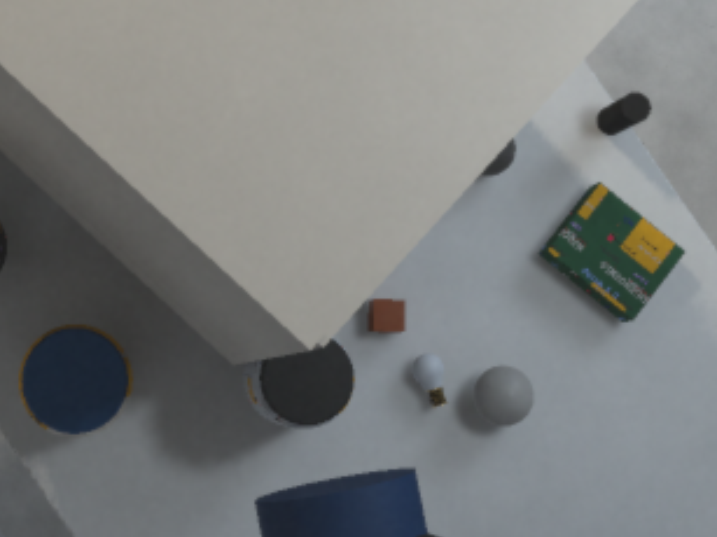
For this image, determine the depth of the jar @ (302, 386). [cm] Format: JSON
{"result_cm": 109}
Is the point at (272, 367) nearer than 80 cm to the camera or not? Format: JSON
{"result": false}
distance from camera to the ball @ (503, 395), in cm? Format: JSON
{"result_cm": 119}
Which is closest to the camera between the box @ (613, 253) and the point at (164, 15)? Format: JSON
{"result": "point at (164, 15)"}
What depth would a depth sensor at the camera report for the point at (680, 255), in cm? Format: JSON
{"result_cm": 124}
How much distance separates the camera from the point at (433, 344), in cm? Format: JSON
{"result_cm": 124}
